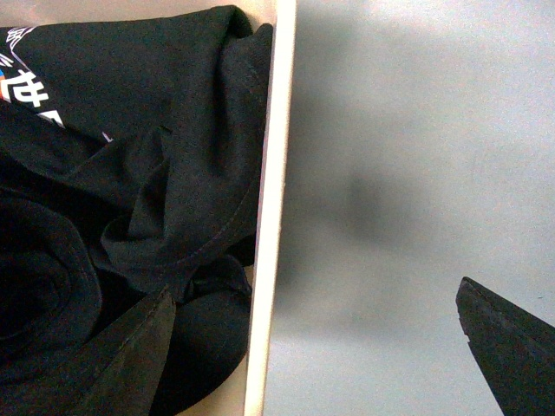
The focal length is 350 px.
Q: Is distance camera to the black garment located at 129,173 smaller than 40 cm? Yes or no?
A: yes
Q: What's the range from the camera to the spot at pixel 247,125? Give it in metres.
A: 0.138
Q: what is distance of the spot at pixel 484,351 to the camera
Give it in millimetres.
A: 89
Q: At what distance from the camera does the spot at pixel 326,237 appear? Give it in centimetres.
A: 28.8
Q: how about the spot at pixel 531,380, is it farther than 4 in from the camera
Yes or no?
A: no
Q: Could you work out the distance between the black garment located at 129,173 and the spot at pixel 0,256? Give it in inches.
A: 3.3
